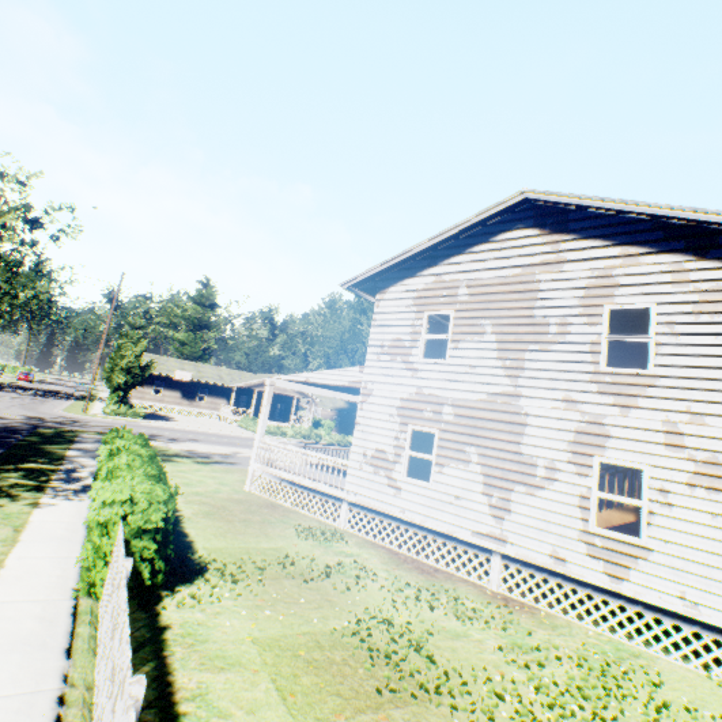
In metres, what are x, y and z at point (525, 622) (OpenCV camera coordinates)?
(3.35, 5.27, 9.14)

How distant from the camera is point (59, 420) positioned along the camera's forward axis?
28.7 metres

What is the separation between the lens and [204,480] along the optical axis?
17.7 metres

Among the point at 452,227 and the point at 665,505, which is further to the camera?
the point at 452,227

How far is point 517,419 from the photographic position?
11.1 metres

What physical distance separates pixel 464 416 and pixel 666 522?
486 cm

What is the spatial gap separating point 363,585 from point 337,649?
262cm

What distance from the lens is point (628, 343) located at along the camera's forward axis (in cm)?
1550

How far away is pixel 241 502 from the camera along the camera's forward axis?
1516cm

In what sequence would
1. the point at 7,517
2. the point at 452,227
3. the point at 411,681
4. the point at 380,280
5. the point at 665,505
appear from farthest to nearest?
the point at 380,280, the point at 452,227, the point at 7,517, the point at 665,505, the point at 411,681

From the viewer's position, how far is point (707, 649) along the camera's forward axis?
9.30 meters

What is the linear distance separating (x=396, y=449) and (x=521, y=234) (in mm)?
7163

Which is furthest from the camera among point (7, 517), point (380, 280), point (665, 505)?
point (380, 280)

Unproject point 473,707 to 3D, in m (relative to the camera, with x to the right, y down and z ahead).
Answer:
(1.51, 4.60, 6.07)

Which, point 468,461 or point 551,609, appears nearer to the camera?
point 551,609

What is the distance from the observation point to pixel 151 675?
5.65 m

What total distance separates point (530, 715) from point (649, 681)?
9.72 ft

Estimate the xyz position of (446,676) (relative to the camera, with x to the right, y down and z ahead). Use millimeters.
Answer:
(1267, 4622, 6685)

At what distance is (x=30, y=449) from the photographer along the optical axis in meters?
17.6

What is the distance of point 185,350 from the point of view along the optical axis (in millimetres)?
62820

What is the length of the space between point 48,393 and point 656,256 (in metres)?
61.8

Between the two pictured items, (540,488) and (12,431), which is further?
(12,431)

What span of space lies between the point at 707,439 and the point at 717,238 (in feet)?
13.9
